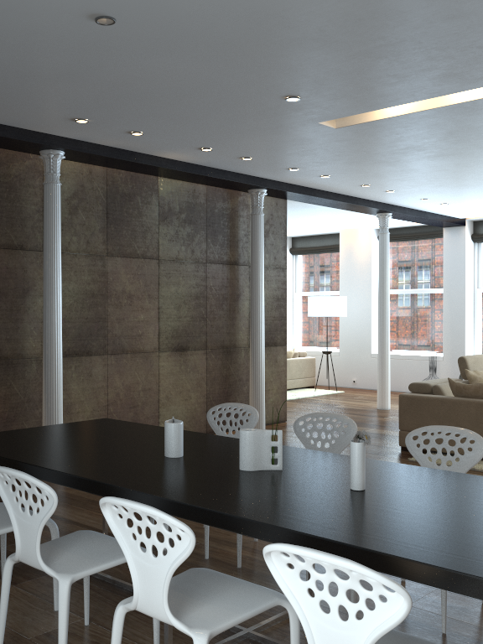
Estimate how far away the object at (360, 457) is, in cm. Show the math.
Opposite edges: (361, 430), (355, 490)
True size ≈ 23.8 cm
Size in pixels = √((361 − 355)² + (490 − 430)²) = 60 px
Focal length ≈ 740 px
Distance = focal length × true size / size in pixels = 740 × 23.8 / 60 = 293.5 cm
